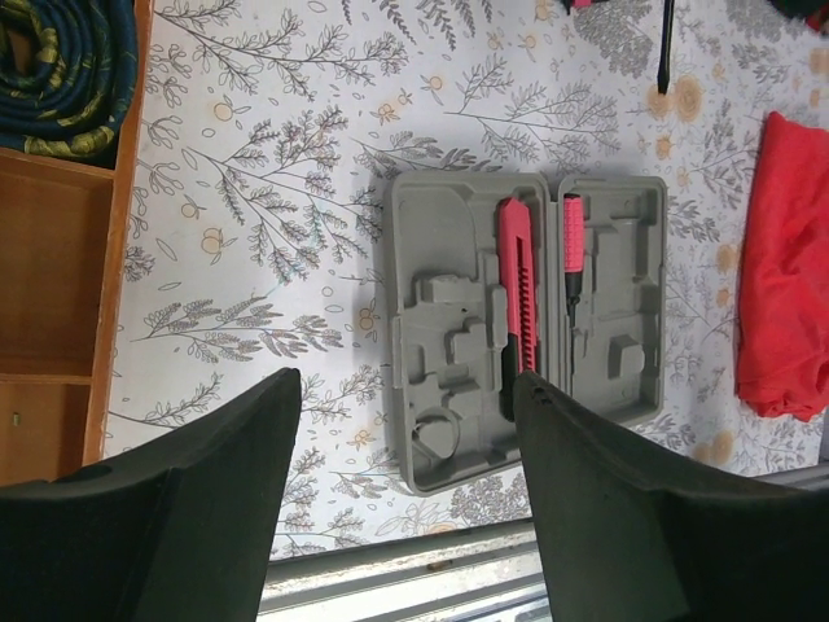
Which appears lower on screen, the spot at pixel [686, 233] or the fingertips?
The fingertips are lower in the photo.
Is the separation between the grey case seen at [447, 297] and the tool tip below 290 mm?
Yes
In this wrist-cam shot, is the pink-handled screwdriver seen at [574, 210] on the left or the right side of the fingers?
Right, as far as I can tell.
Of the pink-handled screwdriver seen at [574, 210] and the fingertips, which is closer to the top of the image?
The pink-handled screwdriver seen at [574, 210] is closer to the top edge than the fingertips.
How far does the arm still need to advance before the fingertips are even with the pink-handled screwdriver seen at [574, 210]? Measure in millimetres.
Approximately 204 mm.
